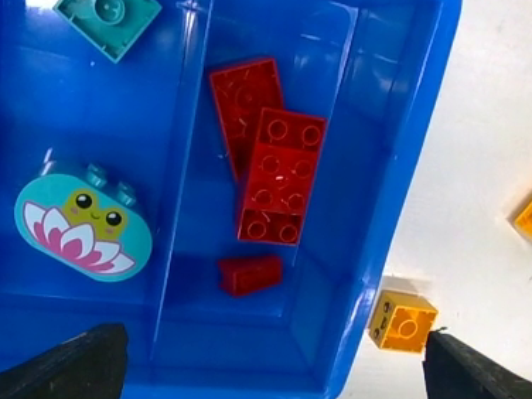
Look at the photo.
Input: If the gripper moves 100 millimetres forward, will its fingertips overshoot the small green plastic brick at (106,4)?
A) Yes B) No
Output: B
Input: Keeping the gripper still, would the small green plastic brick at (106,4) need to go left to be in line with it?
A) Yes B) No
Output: B
